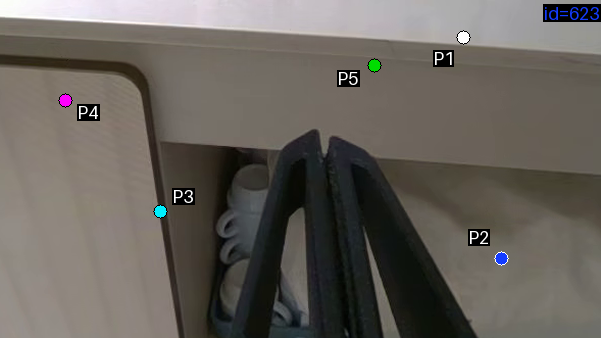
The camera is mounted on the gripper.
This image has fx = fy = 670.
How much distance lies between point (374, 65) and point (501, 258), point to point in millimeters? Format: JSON {"value_mm": 372}
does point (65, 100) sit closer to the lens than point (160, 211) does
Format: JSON {"value": true}
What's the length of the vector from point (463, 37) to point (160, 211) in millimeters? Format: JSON {"value_mm": 281}
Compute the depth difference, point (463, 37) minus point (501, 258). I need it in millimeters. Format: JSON {"value_mm": -293}
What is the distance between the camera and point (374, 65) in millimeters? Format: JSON {"value_mm": 457}
